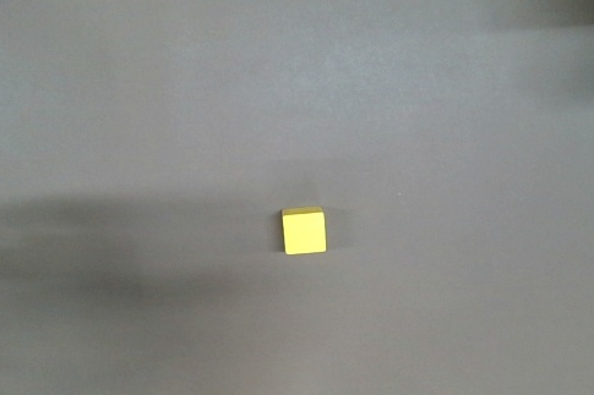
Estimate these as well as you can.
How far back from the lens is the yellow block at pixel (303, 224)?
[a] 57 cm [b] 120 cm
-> [a] 57 cm
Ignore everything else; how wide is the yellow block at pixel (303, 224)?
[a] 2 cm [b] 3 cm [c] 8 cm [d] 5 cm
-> [d] 5 cm
